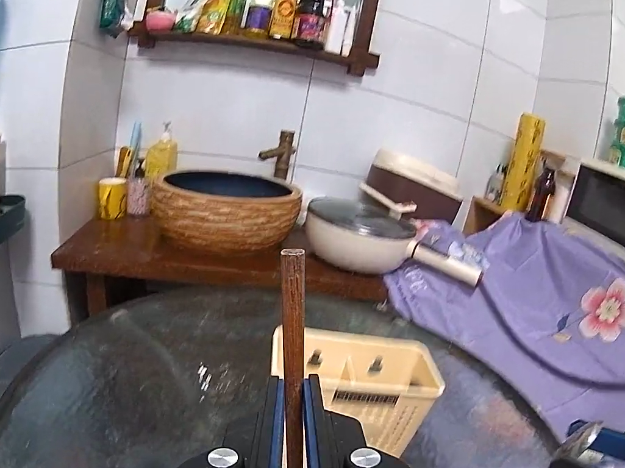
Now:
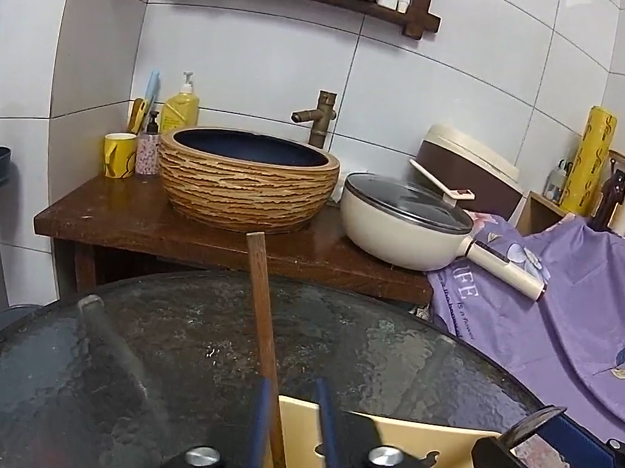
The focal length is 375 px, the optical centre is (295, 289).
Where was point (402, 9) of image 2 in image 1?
[345, 52]
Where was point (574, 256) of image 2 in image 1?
[513, 247]
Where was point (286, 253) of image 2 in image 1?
[265, 269]
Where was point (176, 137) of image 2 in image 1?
[167, 180]
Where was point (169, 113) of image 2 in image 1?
[152, 158]
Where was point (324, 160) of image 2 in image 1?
[289, 191]
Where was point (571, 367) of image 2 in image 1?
[514, 336]
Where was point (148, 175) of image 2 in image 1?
[139, 214]
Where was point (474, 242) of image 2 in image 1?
[418, 245]
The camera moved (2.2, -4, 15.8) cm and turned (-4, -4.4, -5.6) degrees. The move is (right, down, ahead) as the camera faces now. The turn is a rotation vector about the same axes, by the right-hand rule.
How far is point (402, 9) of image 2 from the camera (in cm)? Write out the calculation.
In image 1: (345, 52)
Lens distortion: too large to triangulate
Depth by eye ≈ 72.9 cm
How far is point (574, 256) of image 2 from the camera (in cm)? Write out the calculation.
In image 1: (513, 247)
Lens distortion: too large to triangulate
Depth by eye ≈ 78.2 cm
